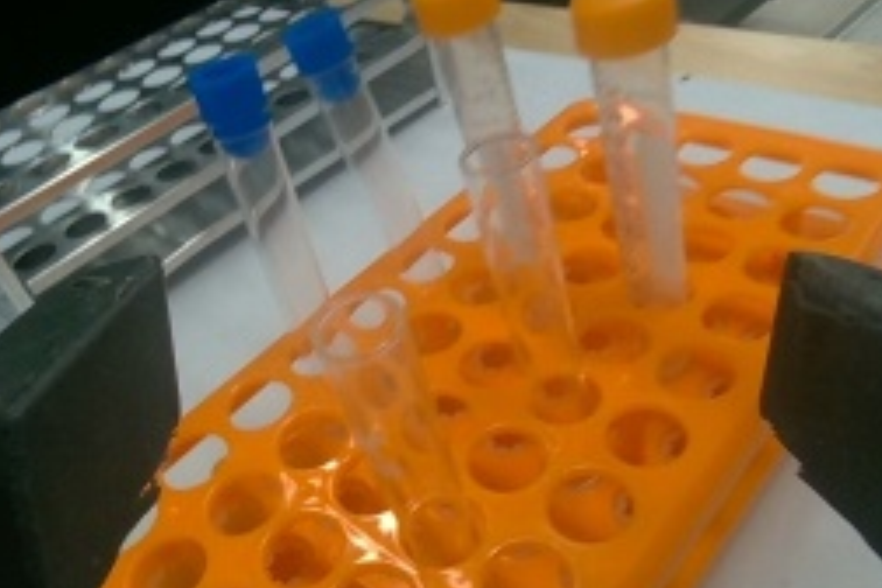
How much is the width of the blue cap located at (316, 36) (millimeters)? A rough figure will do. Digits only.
15
